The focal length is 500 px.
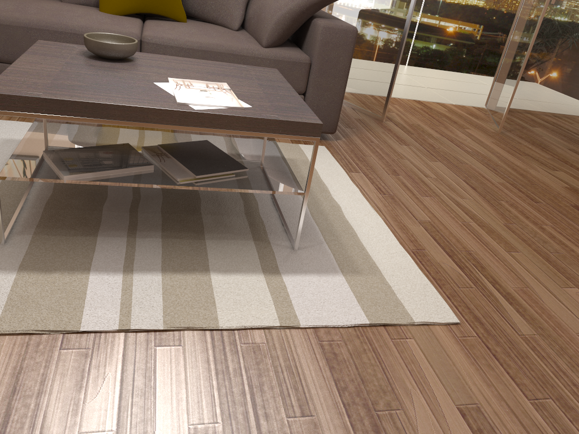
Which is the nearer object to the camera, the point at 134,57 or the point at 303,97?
the point at 134,57

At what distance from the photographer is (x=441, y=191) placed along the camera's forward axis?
297 centimetres

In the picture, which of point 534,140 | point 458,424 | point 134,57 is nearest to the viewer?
point 458,424

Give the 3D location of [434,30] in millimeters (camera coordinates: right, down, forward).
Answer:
(2373, -3049, 8206)

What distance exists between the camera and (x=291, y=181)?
6.74 feet

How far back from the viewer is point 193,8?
3.44 meters

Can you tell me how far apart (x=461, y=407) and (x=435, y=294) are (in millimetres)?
560

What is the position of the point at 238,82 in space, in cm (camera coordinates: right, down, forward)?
(-22, -58, 217)

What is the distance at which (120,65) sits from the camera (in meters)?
2.09

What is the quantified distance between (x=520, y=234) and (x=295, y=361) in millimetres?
1651

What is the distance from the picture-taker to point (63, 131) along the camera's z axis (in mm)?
2115

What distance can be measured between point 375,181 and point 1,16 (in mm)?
2220

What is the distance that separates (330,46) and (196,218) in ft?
5.08

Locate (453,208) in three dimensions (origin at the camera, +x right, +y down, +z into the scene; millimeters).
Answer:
(904, -45, 2770)

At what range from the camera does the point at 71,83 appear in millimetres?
1755

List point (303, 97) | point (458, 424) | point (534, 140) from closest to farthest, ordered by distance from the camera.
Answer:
point (458, 424)
point (303, 97)
point (534, 140)

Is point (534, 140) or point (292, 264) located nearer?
point (292, 264)

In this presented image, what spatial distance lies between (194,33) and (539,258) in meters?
2.30

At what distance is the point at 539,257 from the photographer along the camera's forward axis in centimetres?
241

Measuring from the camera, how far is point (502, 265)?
228cm

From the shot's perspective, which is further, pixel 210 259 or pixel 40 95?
pixel 210 259

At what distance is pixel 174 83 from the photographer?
1.96 meters

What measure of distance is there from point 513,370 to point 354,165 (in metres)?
1.72
